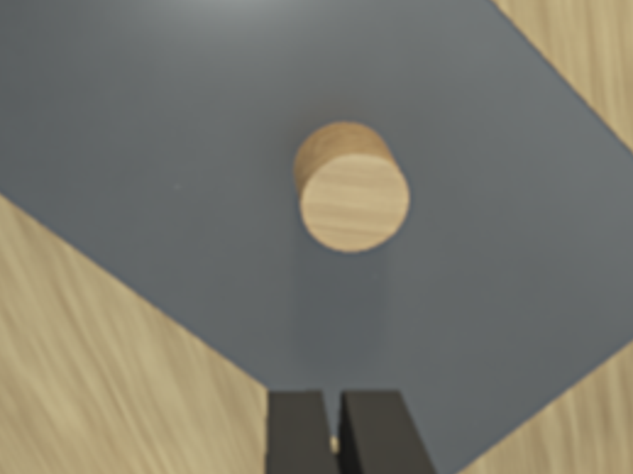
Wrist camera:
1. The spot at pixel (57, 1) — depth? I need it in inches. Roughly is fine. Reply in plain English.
The spot at pixel (57, 1) appears at a camera distance of 8 inches.
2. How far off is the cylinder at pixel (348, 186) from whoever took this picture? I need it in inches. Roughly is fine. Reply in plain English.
The camera sees the cylinder at pixel (348, 186) at a depth of 8 inches.
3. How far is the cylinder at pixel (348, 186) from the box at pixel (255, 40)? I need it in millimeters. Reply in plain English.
The straight-line distance between the cylinder at pixel (348, 186) and the box at pixel (255, 40) is 42 millimeters.
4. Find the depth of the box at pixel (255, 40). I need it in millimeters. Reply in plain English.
The distance from the camera to the box at pixel (255, 40) is 203 millimeters.
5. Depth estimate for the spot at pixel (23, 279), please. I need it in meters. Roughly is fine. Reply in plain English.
Relative to the camera, the spot at pixel (23, 279) sits at a depth of 0.26 meters.
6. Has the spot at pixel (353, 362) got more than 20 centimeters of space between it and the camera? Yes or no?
yes
